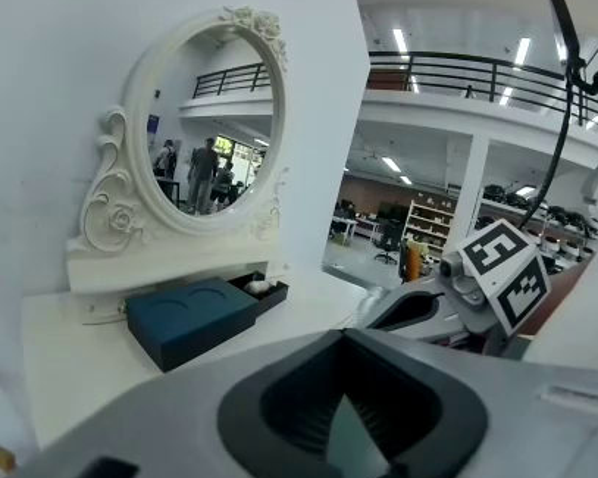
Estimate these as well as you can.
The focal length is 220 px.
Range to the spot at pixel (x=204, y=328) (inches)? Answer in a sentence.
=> From the viewpoint of this photo, the spot at pixel (x=204, y=328) is 15.8 inches away.
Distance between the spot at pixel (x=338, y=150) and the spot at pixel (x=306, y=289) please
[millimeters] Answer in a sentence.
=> The distance from the spot at pixel (x=338, y=150) to the spot at pixel (x=306, y=289) is 862 millimeters.
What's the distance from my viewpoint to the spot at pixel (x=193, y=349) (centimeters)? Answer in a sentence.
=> Seen from the camera, the spot at pixel (x=193, y=349) lies at a depth of 38.5 centimeters.
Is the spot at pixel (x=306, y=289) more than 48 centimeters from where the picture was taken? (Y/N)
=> Y
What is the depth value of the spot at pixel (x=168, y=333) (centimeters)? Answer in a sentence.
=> The camera sees the spot at pixel (x=168, y=333) at a depth of 35.2 centimeters.
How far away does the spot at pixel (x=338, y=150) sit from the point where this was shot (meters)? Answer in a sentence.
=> In this image, the depth of the spot at pixel (x=338, y=150) is roughly 1.253 meters.
